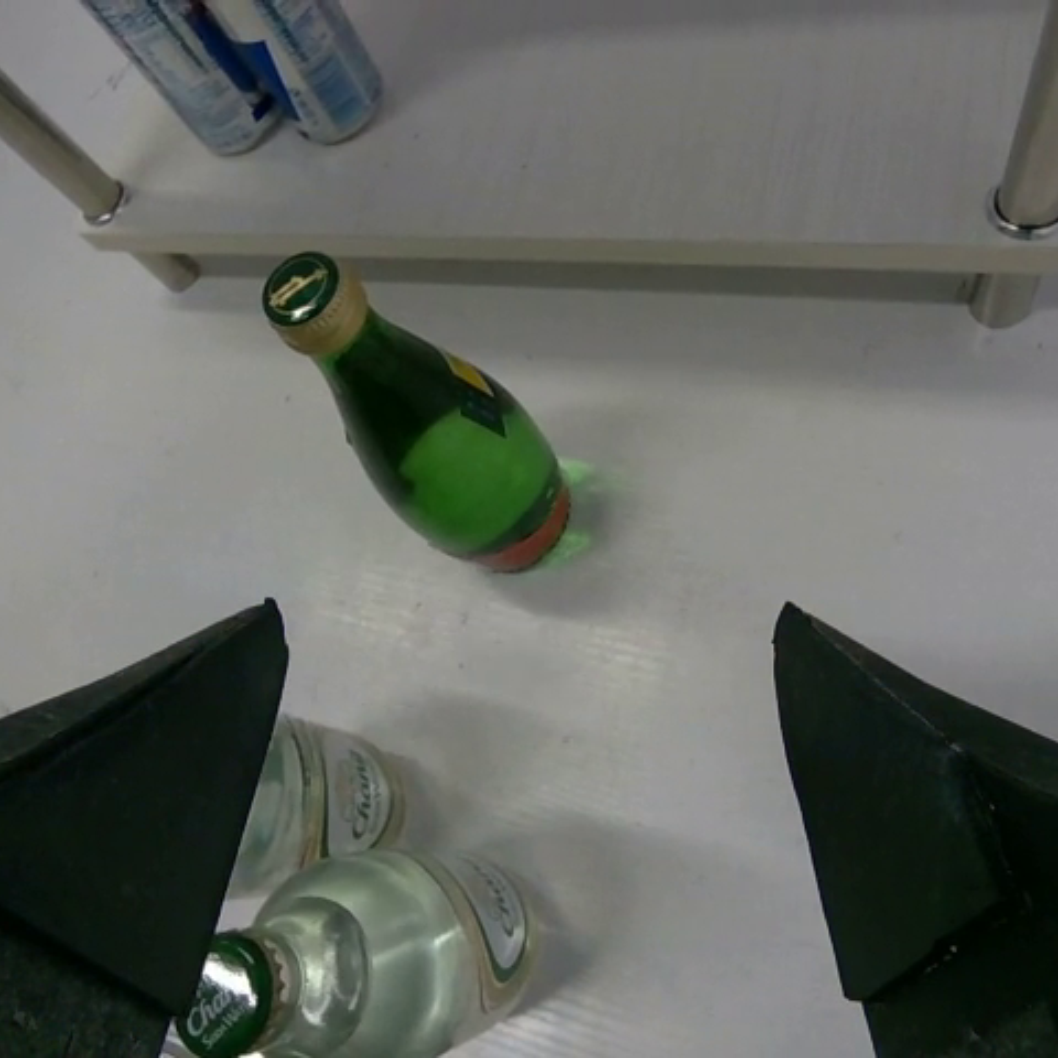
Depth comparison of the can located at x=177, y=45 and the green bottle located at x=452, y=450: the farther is the can.
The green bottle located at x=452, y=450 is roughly 5.0 centimeters across.
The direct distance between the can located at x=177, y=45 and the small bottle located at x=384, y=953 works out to 40.1 centimeters.
